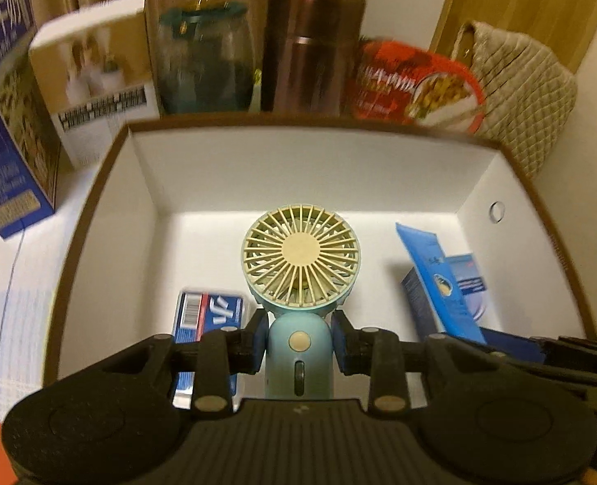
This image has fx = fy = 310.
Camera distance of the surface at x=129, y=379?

62 millimetres

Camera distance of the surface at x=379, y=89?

373 millimetres

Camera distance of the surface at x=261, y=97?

362 millimetres

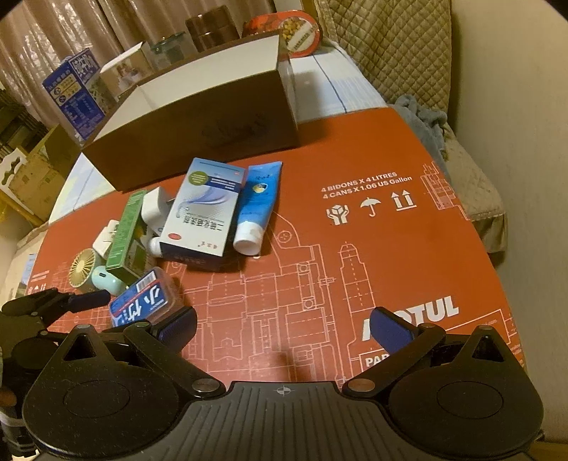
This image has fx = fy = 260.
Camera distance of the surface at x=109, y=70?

466 millimetres

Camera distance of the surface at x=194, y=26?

449 millimetres

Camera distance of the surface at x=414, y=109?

618 millimetres

